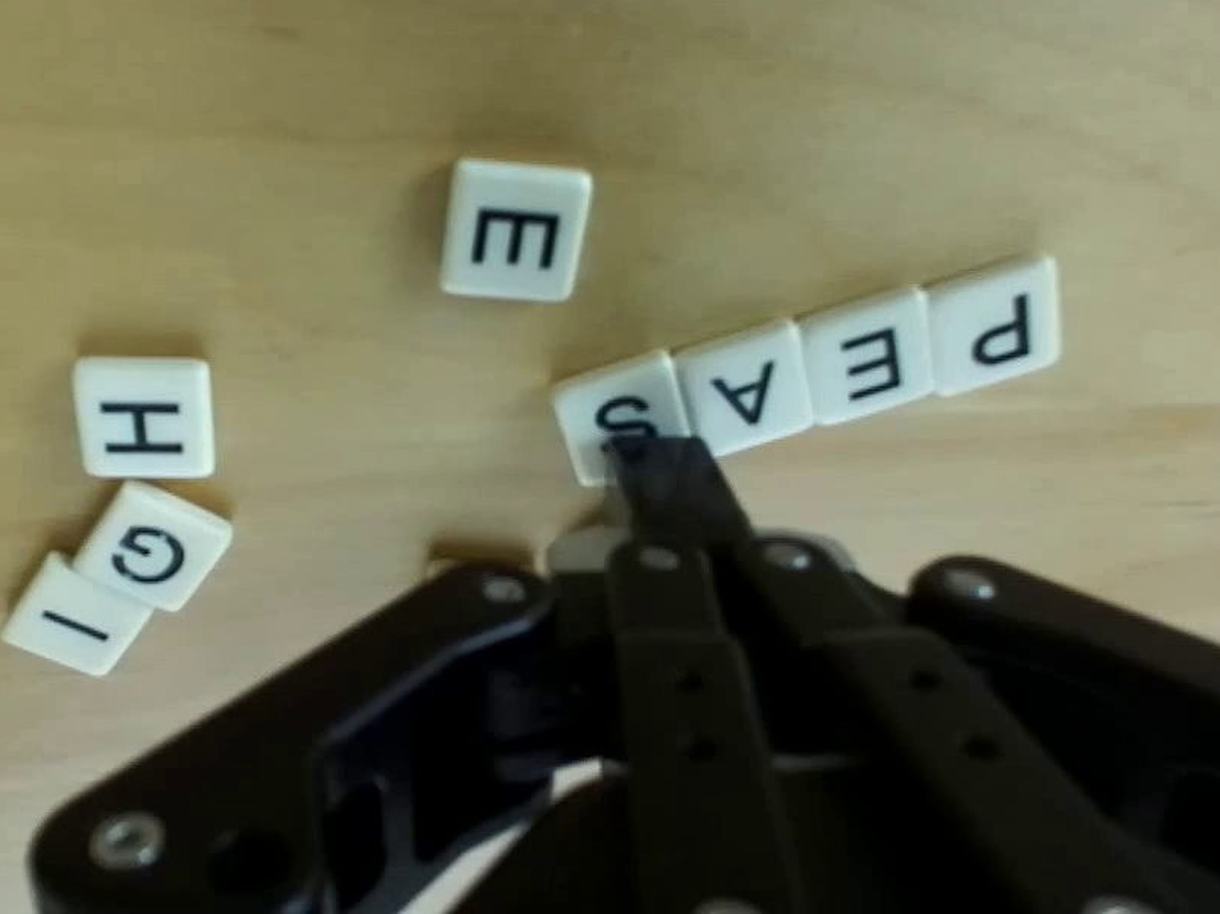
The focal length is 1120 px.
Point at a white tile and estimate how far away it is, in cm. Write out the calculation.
Location: (514, 219)
Opposite edges: (447, 225), (583, 238)
Size in pixels = sqrt((583 - 447)**2 + (238 - 225)**2) = 137 px
True size ~ 1.9 cm
Distance = focal length * true size / size in pixels = 1120 * 1.9 / 137 = 15.5 cm
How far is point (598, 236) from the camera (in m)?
0.157
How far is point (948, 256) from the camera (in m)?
0.164
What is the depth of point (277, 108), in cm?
14.4
